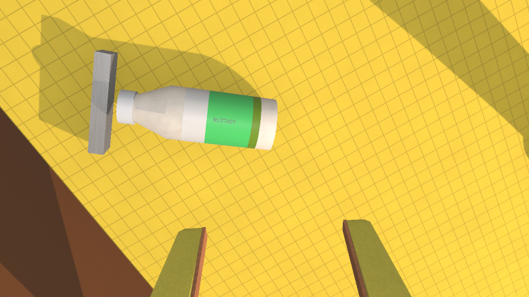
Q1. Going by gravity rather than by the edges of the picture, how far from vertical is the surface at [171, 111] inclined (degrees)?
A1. 76 deg.

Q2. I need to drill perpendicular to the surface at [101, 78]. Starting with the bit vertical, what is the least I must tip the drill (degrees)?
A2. 0 deg.

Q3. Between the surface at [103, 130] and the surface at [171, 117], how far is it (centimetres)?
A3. 7.0 cm.

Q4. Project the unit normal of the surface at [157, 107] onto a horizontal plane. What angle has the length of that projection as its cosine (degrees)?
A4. 59 deg.

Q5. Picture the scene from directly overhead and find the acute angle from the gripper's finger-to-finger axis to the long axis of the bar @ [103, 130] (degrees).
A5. 76 deg.

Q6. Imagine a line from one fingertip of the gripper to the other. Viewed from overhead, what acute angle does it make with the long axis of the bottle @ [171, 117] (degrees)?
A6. 12 deg.

